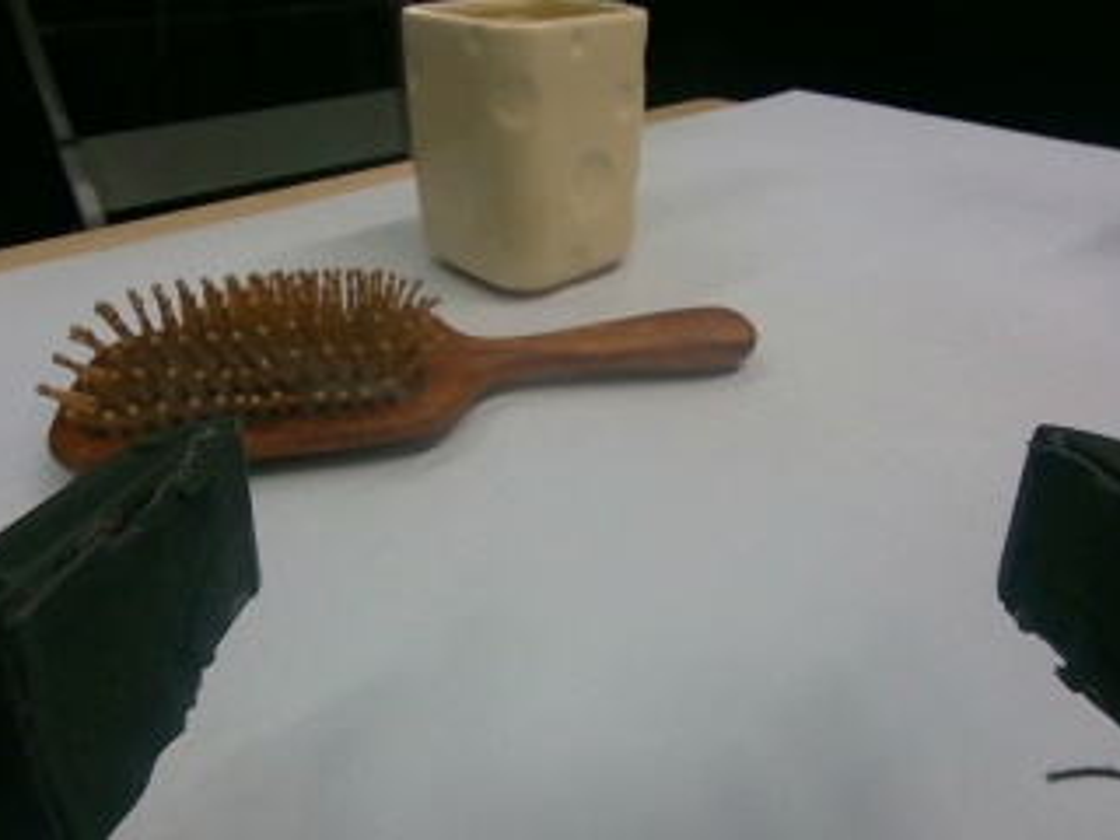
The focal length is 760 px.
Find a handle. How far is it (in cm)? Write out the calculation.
Position in the image: (684, 341)
Endpoints: (478, 353), (754, 337)
Apparent size = sqrt((754 - 478)**2 + (353 - 337)**2) = 276 px
Physical size ~ 10.1 cm
Depth = focal length * physical size / apparent size = 760 * 10.1 / 276 = 27.8 cm
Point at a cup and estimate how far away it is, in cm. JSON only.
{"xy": [523, 64], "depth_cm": 28.2}
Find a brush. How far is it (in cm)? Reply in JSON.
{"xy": [323, 355], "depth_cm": 23.9}
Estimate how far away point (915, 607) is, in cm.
19.4
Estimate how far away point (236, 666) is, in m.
0.179
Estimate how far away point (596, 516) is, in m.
0.223
